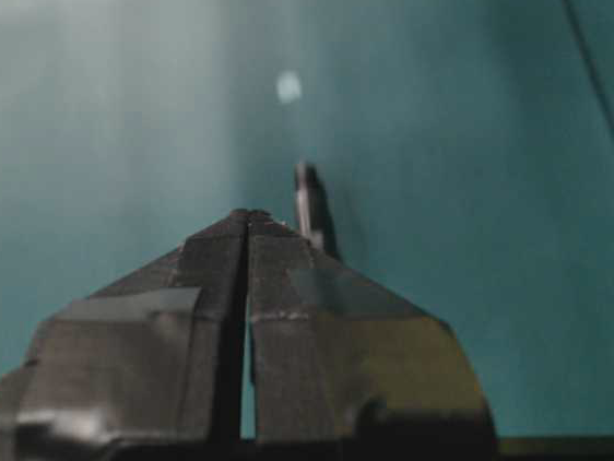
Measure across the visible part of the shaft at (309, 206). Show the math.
Real size ≈ 1.4 cm
Edges: (295, 207), (323, 206)
Size in the image = √((323 - 295)² + (207 - 206)²) = 28 px
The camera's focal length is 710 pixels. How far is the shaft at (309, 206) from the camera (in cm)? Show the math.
Depth = focal length · real size / size in the image = 710 · 1.4 / 28 = 35.5 cm
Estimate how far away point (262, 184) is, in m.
0.350
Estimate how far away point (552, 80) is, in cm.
35.0
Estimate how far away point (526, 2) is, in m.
0.366
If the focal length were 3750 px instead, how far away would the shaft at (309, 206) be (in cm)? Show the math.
Depth = focal length · real size / size in the image = 3750 · 1.4 / 28 = 187.5 cm
